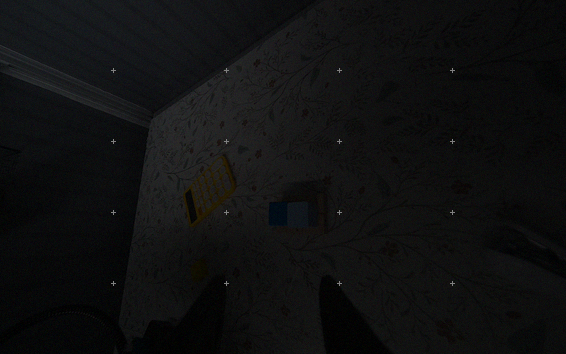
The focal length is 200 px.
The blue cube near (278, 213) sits 10.5 in from the camera.
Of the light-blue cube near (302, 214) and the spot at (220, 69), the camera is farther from the spot at (220, 69).
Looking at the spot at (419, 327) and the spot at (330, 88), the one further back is the spot at (330, 88).
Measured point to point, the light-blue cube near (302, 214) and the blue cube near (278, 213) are 1.4 in apart.
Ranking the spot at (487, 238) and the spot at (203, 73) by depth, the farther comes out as the spot at (203, 73).
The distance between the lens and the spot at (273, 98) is 14.8 in.
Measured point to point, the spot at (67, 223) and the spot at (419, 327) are 31.8 in apart.
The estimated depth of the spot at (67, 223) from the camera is 21.9 in.
